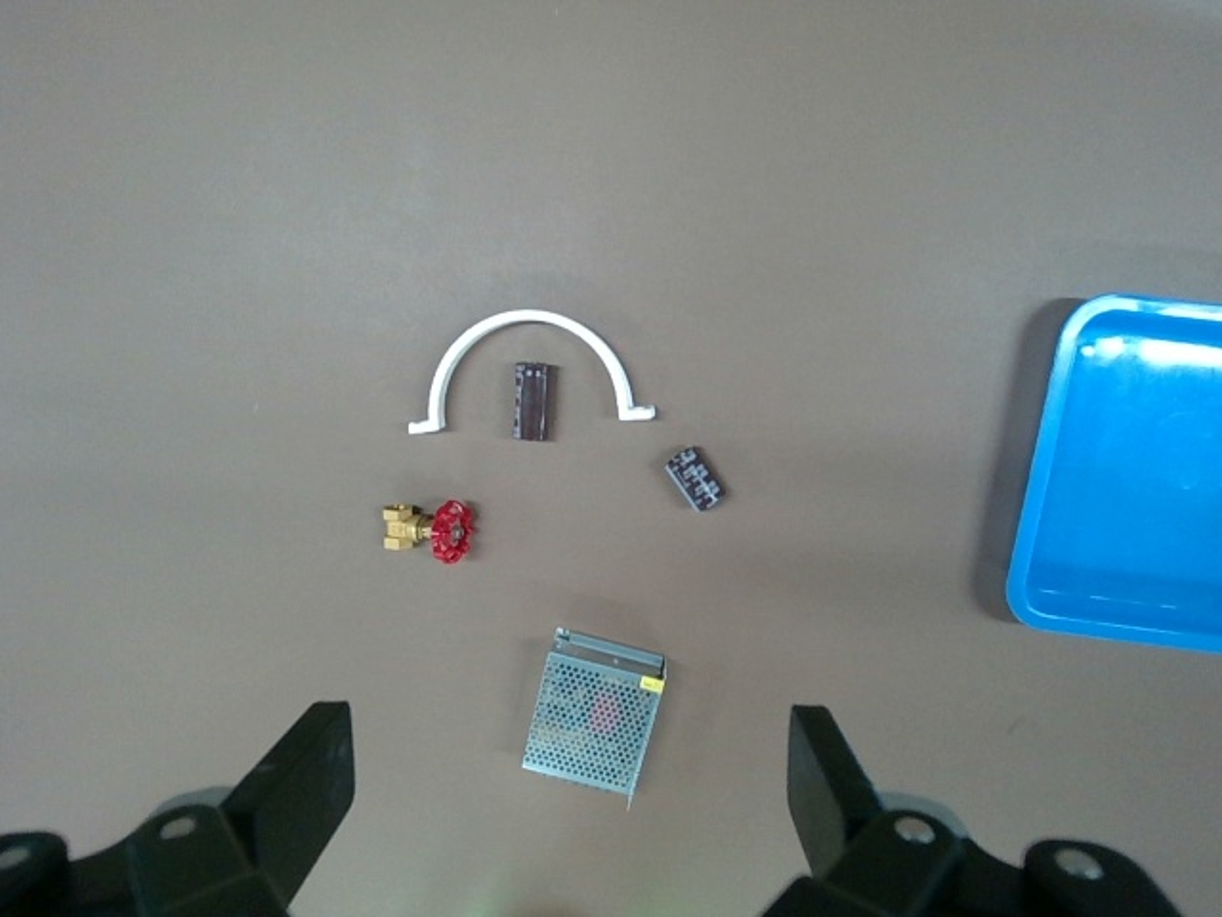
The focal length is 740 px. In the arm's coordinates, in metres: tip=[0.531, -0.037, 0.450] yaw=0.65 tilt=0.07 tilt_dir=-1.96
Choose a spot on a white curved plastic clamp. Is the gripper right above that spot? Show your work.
White curved plastic clamp: pixel (631, 411)
Going straight down, the gripper lands at: (639, 472)
Gap right in the image ≈ -0.005 m
Gap up in the image ≈ 0.053 m
Image right, in the arm's axes = (cos(yaw), sin(yaw)) = (cos(0.65), sin(0.65)) = (0.796, 0.605)
Image up, in the arm's axes = (-sin(yaw), cos(yaw)) = (-0.605, 0.796)
Move = gap right × image right + gap up × image up = -0.005 × (0.796, 0.605) + 0.053 × (-0.605, 0.796) = (-0.036, 0.039) m
Goal = tip + move = (0.531, -0.037) + (-0.036, 0.039) = (0.495, 0.002) m
Length of the move = √((-0.036)² + 0.039²) = 0.053 m
Lined up (within 0.02 m)? 0.053 ≥ 0.02, so no
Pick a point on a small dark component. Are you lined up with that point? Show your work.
Small dark component: pixel (531, 377)
Going straight down, the gripper lands at: (639, 472)
Gap right in the image ≈ -0.083 m
Gap up in the image ≈ 0.081 m
Image right, in the arm's axes = (cos(yaw), sin(yaw)) = (cos(0.65), sin(0.65)) = (0.796, 0.605)
Image up, in the arm's axes = (-sin(yaw), cos(yaw)) = (-0.605, 0.796)
Move = gap right × image right + gap up × image up = -0.083 × (0.796, 0.605) + 0.081 × (-0.605, 0.796) = (-0.115, 0.014) m
Goal = tip + move = (0.531, -0.037) + (-0.115, 0.014) = (0.416, -0.023) m
Length of the move = √((-0.115)² + 0.014²) = 0.116 m
Lined up (within 0.02 m)? 0.116 ≥ 0.02, so no
